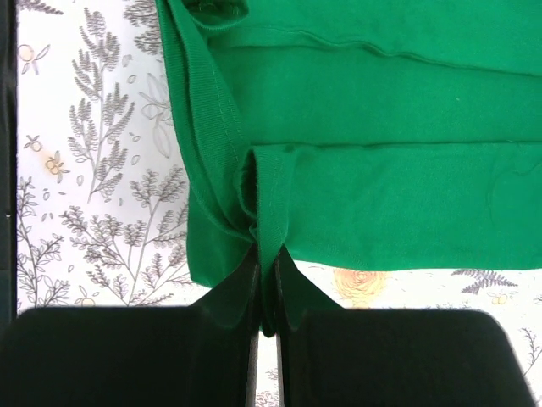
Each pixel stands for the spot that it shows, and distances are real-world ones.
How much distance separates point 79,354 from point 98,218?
205 mm

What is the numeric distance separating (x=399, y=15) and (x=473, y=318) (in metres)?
0.22

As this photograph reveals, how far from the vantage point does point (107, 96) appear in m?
0.20

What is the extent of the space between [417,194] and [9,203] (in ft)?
0.87

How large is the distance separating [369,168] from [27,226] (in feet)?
0.73

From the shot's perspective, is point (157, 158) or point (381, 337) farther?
point (157, 158)

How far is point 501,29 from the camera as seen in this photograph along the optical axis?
206mm

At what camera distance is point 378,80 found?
0.21m

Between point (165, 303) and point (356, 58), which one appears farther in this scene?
point (165, 303)

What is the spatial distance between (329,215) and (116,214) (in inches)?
5.50

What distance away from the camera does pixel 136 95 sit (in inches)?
7.79

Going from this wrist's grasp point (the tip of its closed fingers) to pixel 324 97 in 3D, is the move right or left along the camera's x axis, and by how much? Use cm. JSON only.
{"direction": "right", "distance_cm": 3.5}

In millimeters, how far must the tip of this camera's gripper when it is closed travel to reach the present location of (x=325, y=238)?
88

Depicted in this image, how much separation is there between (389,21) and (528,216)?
0.572 ft

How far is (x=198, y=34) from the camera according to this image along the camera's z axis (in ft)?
0.45

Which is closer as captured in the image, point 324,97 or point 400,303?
point 324,97

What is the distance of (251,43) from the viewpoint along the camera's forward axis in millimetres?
190

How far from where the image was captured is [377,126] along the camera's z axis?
0.706ft

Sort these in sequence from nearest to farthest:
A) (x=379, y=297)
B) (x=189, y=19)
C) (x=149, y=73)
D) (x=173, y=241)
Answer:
(x=189, y=19), (x=149, y=73), (x=173, y=241), (x=379, y=297)

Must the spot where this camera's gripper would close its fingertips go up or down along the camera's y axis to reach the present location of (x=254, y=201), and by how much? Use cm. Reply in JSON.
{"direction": "up", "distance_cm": 2.2}

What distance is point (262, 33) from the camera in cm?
18.8

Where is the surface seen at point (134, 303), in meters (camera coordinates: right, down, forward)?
(-0.096, 0.067, 0.231)

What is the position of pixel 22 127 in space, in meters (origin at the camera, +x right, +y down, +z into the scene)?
(-0.148, -0.047, 0.195)

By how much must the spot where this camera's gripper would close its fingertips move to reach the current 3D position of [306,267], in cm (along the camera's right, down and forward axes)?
(2.6, 2.4, 8.9)

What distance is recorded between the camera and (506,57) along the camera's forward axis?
0.21 metres

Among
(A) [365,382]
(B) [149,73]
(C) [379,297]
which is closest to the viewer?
(A) [365,382]

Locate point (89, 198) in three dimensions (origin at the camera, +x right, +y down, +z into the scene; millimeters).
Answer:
(-116, -5, 210)
